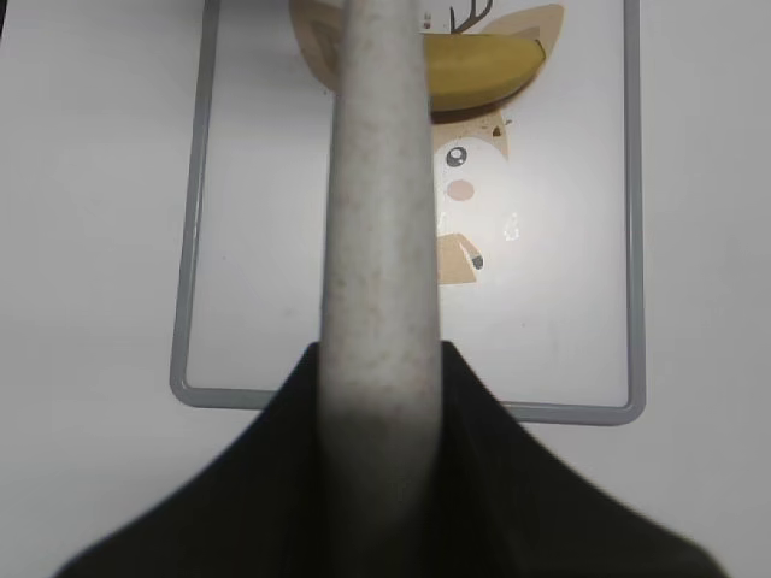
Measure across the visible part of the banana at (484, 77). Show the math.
True size ≈ 3.4 cm
Endpoints: (484, 34), (484, 105)
Apparent size = 105 - 34 = 71 px
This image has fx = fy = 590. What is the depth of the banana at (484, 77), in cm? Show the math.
Distance = focal length * true size / apparent size = 590 * 3.4 / 71 = 28.3 cm
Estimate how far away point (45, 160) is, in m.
0.31
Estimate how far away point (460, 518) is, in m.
0.08
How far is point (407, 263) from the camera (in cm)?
8.3
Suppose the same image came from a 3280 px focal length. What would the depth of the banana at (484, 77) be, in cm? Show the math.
Distance = focal length * true size / apparent size = 3280 * 3.4 / 71 = 157.1 cm
